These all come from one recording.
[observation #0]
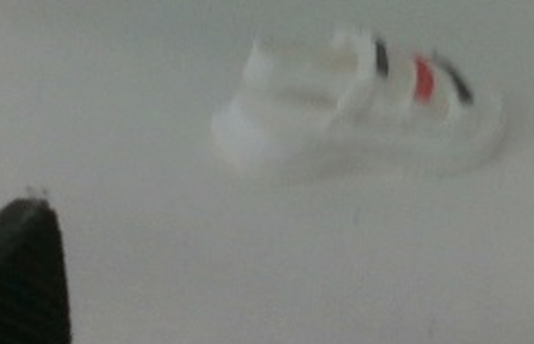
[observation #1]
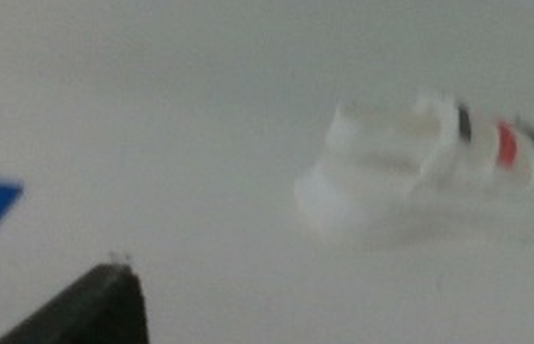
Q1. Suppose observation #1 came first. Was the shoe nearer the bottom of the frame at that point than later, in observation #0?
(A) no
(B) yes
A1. B

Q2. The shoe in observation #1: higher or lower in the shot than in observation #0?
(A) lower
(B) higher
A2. A

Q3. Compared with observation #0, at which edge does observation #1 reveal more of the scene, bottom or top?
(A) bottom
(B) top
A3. B

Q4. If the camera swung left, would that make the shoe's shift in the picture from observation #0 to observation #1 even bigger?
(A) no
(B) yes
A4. B

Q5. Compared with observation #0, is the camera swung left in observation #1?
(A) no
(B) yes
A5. B

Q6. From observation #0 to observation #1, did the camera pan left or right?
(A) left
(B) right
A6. A

